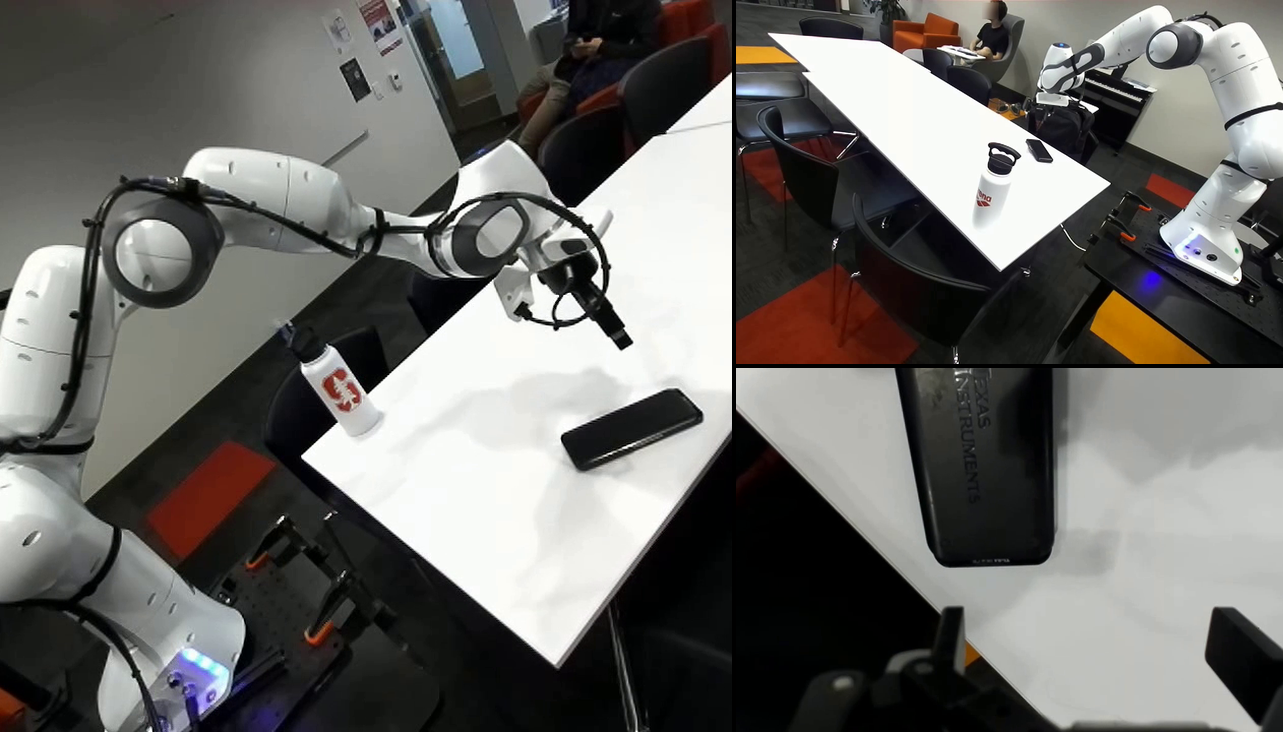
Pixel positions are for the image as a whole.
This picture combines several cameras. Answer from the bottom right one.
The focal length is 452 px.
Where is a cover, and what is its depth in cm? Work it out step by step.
Location: (996, 479)
Edges: (912, 459), (1054, 457)
Apparent span = sqrt((1054 - 912)^2 + (459 - 457)^2) = 142 px
Actual span: about 8.4 cm
Distance from the camera = focal length * actual span / apparent span = 452 * 8.4 / 142 = 26.7 cm
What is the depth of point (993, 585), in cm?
34.2
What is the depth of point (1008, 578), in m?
0.338
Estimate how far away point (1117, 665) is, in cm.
38.5
